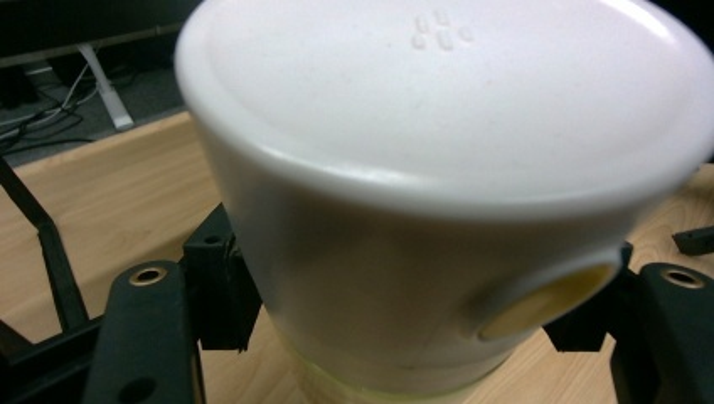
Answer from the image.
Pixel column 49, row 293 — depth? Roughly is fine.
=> About 0.22 meters
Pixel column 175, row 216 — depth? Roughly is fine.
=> About 0.27 meters
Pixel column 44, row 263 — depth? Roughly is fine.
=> About 0.24 meters
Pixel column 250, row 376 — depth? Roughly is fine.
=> About 0.19 meters
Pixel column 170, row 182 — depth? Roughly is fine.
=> About 0.30 meters
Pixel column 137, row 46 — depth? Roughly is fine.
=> About 2.09 meters
